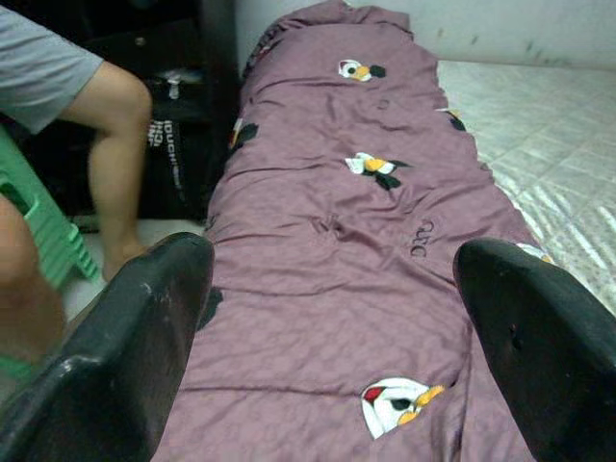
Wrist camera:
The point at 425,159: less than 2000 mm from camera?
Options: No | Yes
Yes
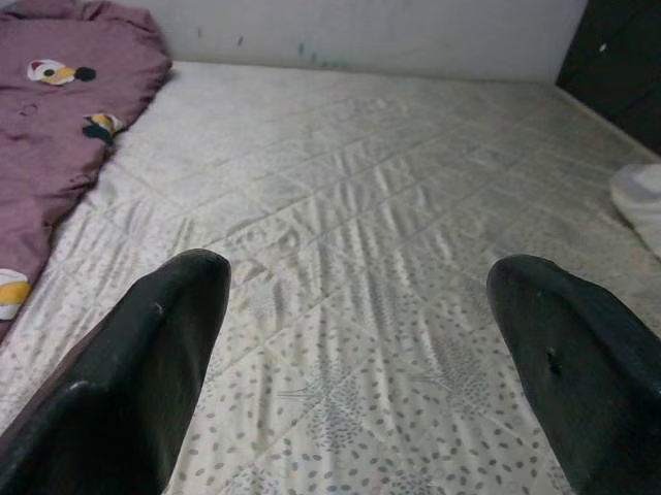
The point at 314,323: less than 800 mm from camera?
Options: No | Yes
Yes
